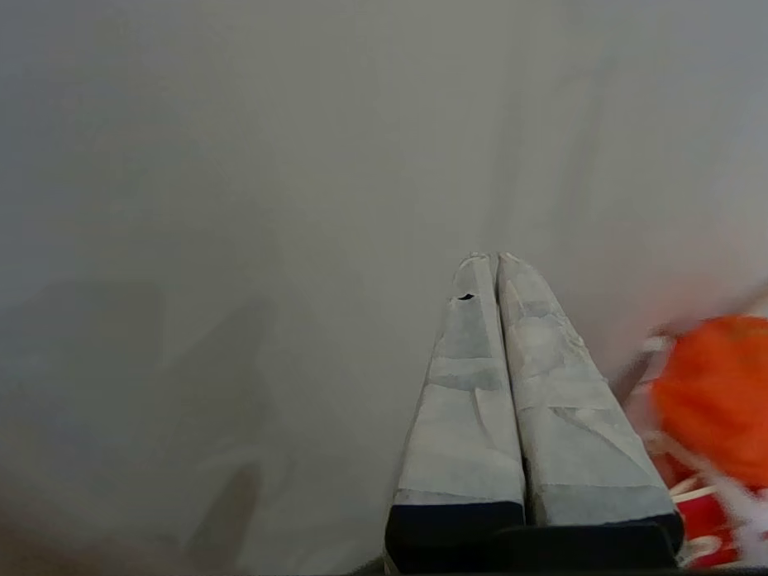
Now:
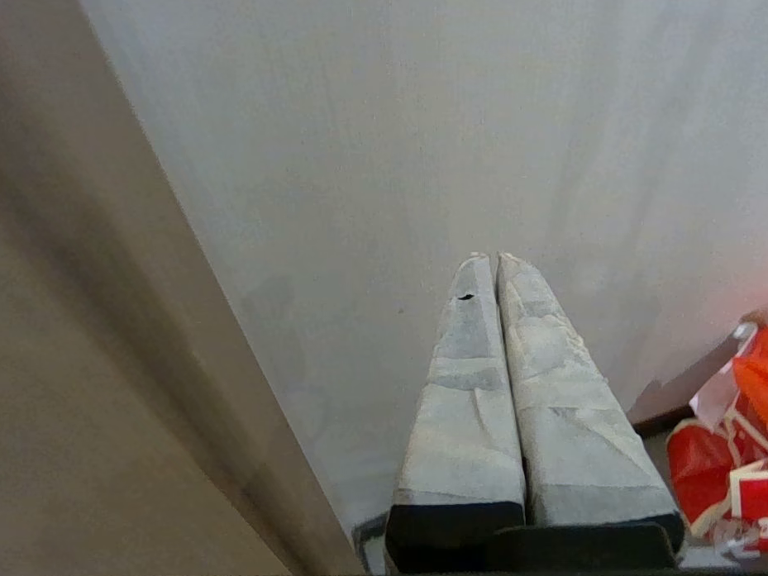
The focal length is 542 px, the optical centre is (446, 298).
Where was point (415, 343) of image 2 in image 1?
[311, 418]
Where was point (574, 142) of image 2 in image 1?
[437, 199]
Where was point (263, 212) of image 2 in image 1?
[94, 320]
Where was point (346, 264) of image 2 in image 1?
[209, 355]
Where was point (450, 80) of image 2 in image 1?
[280, 159]
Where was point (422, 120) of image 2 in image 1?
[258, 202]
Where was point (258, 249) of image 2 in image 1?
[99, 357]
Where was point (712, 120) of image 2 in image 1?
[579, 158]
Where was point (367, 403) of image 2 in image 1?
[272, 485]
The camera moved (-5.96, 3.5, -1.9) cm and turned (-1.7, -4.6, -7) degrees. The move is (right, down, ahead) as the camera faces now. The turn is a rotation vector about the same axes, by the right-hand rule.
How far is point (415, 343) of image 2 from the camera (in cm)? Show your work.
Match in image 1: (311, 418)
Lens distortion: small
Corrected for the turn = (311, 418) rotated by (1.7, 4.6, 7) degrees = (345, 385)
Shift in x = 345 - 415 = -70 px
Pixels from centre = 345 - 446 = -101 px
Depth = (focal length × move right - pixels from centre × move ahead) / shift = (542 × (-5.96) - (-101) × (-1.9)) / (-70) = (-3230.32 - 191.9) / (-70) = -3422.22 / (-70) = 48.9 cm
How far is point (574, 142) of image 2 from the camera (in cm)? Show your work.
Match in image 1: (437, 199)
Lens distortion: small
Corrected for the turn = (437, 199) rotated by (1.7, 4.6, 7) degrees = (494, 184)
Shift in x = 494 - 574 = -80 px
Pixels from centre = 494 - 446 = 48 px
Depth = (focal length × move right - pixels from centre × move ahead) / shift = (542 × (-5.96) - 48 × (-1.9)) / (-80) = (-3230.32 - (-91.2)) / (-80) = -3139.12 / (-80) = 39.2 cm
